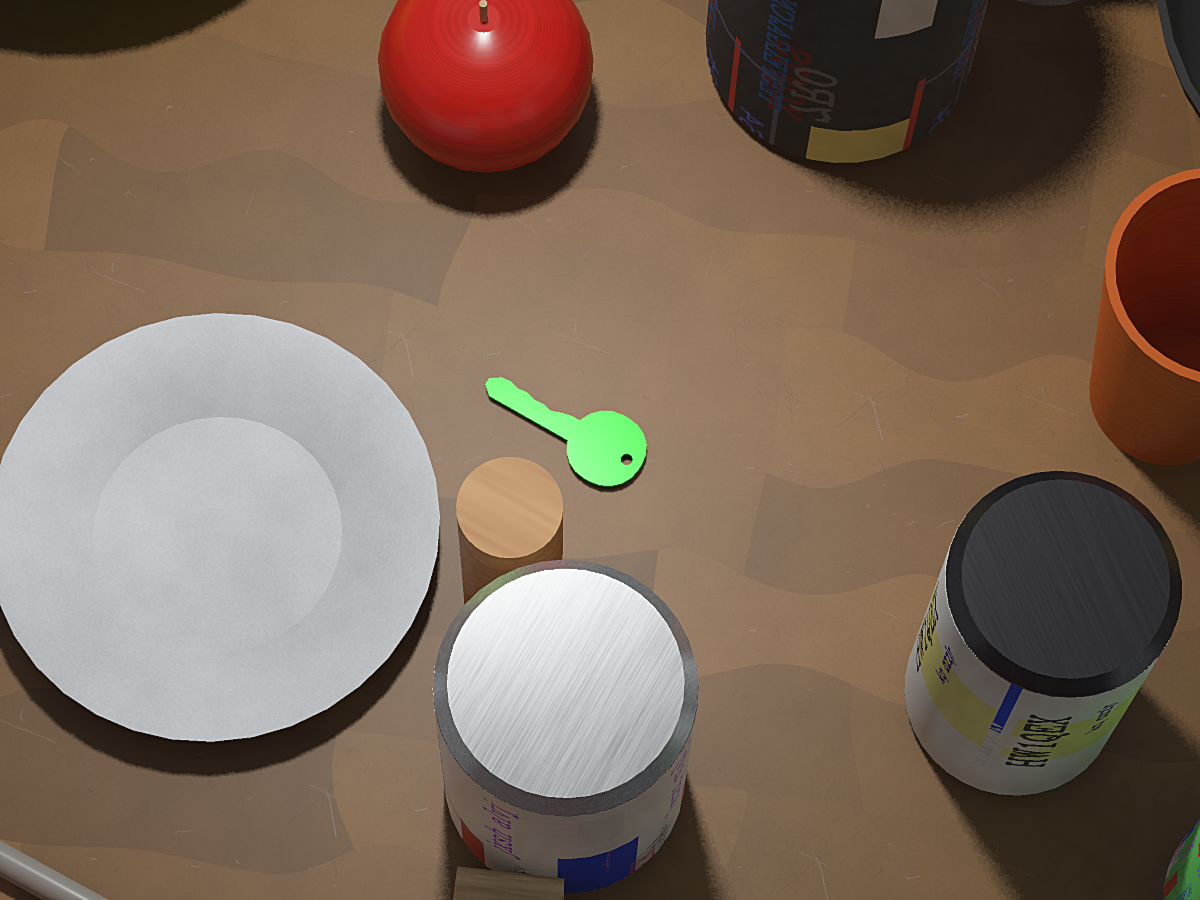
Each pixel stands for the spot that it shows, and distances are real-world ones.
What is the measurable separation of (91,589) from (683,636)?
0.696ft

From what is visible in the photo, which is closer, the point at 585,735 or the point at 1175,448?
the point at 585,735

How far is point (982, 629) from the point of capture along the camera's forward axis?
909 millimetres

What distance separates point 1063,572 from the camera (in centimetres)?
91.5

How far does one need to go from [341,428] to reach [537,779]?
0.599 feet

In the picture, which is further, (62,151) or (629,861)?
(62,151)

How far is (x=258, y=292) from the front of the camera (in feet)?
3.517

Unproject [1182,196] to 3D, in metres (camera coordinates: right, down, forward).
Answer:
(0.175, -0.076, 0.990)

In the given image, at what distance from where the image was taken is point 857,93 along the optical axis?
1.035 meters

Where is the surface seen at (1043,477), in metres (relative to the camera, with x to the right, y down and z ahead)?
(0.125, 0.008, 0.926)

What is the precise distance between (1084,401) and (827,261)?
0.095 m

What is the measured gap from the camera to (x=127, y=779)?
101.6 cm

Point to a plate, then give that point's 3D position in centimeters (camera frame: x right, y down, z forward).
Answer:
[215,527], at (-12.1, 2.4, 104.0)

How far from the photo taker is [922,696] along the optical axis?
0.990 metres

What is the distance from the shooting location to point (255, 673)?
3.341 feet

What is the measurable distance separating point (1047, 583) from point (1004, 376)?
164mm

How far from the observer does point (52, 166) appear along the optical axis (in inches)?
42.76

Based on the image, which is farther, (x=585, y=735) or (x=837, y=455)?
(x=837, y=455)
